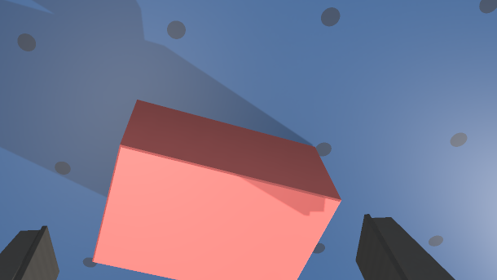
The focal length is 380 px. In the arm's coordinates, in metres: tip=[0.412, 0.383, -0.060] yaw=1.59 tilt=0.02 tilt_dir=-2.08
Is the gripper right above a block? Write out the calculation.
Block: at (213, 203)
Going straight down, the gripper lands at: (206, 221)
Error right in the picture: about 0.002 m
Error up in the picture: about 0.005 m
Picture right, in the arm's axes = (cos(yaw), sin(yaw)) = (cos(1.59), sin(1.59)) = (-0.019, 1.000)
Picture up, in the arm's axes = (-sin(yaw), cos(yaw)) = (-1.000, -0.019)
Move = error right * picture right + error up * picture up = 0.002 * (-0.019, 1.000) + 0.005 * (-1.000, -0.019) = (-0.005, 0.002) m
Target = tip + move = (0.412, 0.383) + (-0.005, 0.002) = (0.407, 0.385) m
Length of the move = sqrt((-0.005)^2 + 0.002^2) = 0.005 m
Lined up (within 0.02 m)? 0.005 < 0.02, so yes
